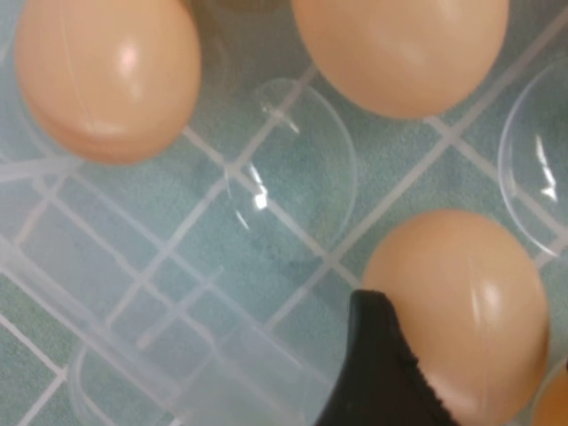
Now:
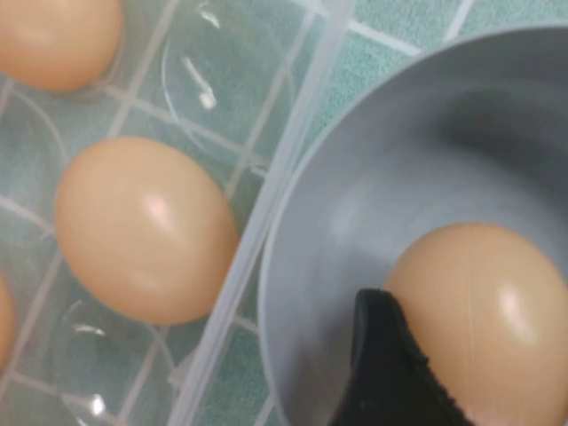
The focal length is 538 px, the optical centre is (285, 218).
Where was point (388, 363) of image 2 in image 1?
on the gripper
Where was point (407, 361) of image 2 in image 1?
on the gripper
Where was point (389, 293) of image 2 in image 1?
on the gripper
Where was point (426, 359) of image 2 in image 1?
on the gripper
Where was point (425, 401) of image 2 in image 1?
on the gripper
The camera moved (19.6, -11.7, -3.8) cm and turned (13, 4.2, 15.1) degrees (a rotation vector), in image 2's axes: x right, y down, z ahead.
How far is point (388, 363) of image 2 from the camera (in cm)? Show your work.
Same point in image 1: it moves with the camera, so can't triangulate
Depth by eye ≈ 8.2 cm
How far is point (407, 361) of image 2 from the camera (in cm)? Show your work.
Same point in image 1: it moves with the camera, so can't triangulate
Depth by eye ≈ 8.2 cm
